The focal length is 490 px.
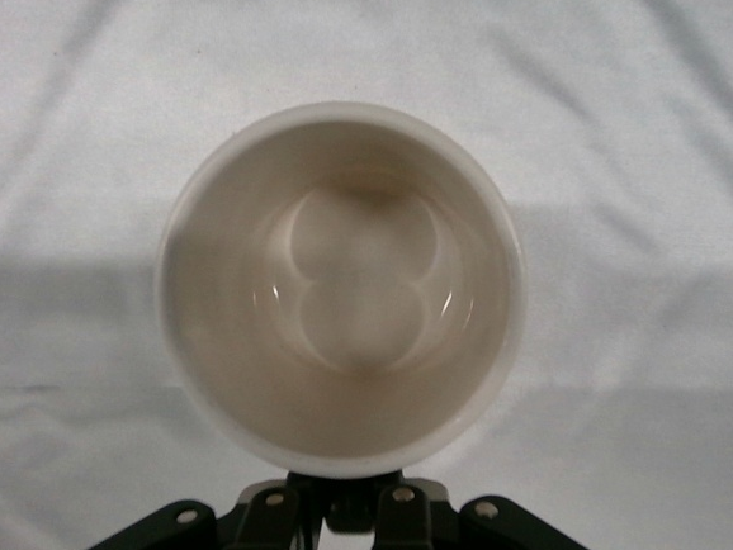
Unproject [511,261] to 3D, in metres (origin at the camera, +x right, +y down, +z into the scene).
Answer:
(0.059, -0.005, 0.199)

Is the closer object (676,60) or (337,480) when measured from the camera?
(337,480)

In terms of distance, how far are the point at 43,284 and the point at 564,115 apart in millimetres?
308

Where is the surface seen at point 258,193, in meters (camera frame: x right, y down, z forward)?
(-0.036, -0.027, 0.165)

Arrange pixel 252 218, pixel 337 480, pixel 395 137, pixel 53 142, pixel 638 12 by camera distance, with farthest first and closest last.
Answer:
pixel 53 142, pixel 638 12, pixel 395 137, pixel 252 218, pixel 337 480

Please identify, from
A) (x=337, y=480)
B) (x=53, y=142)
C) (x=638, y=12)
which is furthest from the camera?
(x=53, y=142)

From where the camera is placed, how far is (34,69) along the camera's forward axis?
0.905 feet

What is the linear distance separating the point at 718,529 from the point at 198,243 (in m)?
0.325

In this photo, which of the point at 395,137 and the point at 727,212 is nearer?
the point at 395,137

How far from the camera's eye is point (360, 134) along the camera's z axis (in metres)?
0.172

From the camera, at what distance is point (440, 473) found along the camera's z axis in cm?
28.2

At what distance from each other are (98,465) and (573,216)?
0.312 metres

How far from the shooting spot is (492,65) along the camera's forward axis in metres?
0.258

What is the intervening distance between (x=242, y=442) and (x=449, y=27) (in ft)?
0.753

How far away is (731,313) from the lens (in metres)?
0.262

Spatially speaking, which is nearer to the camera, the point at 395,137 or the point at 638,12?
the point at 395,137

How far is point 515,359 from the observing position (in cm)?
25.9

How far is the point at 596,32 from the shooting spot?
0.252 m

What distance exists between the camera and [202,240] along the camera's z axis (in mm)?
139

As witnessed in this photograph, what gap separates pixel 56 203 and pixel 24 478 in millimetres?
168

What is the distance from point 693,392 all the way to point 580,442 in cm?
6.9

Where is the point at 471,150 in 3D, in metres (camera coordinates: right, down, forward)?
(0.057, -0.067, 0.263)

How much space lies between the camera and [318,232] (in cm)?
20.1
